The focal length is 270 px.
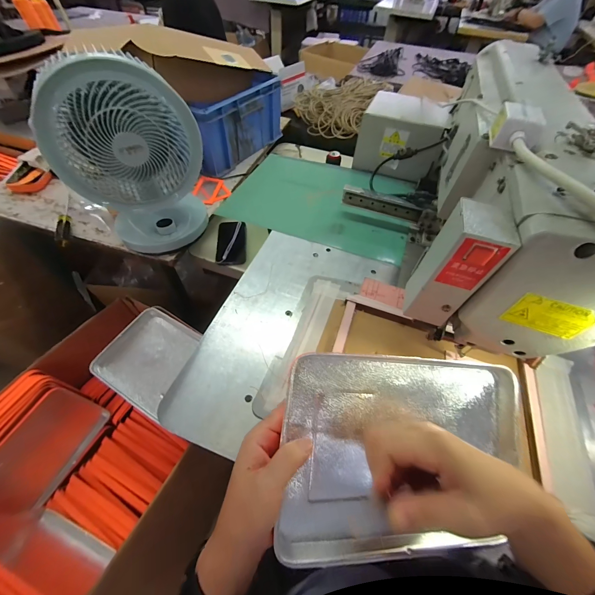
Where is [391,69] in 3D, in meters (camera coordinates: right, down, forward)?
(0.450, -1.091, 1.273)

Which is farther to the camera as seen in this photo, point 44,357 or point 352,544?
point 44,357

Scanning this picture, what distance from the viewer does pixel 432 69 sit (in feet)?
4.179

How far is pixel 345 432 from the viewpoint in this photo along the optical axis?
26.3 centimetres

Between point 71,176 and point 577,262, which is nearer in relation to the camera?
point 577,262

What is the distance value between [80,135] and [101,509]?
0.769m

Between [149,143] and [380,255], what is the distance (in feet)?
1.471

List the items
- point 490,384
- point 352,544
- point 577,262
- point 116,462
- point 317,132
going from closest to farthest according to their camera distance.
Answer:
point 577,262 < point 352,544 < point 490,384 < point 116,462 < point 317,132

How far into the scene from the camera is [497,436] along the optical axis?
0.301 metres

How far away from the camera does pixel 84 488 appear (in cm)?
63.1

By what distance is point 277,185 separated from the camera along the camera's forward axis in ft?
2.188

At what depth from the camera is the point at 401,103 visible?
677 mm

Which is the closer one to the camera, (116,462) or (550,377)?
(550,377)

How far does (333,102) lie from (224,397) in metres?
1.048

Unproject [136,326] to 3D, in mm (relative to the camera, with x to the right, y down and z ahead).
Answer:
(-372, 66, 614)

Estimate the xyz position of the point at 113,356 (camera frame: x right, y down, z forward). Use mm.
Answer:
(-398, 128, 573)

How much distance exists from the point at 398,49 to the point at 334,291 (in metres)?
1.710

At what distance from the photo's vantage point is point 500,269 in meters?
0.223

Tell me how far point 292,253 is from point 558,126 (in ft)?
1.272

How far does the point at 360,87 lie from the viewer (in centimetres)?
104.5

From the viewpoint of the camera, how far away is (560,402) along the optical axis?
0.367 metres

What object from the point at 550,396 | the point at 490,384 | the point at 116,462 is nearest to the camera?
the point at 490,384

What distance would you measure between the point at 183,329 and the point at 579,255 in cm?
64.3
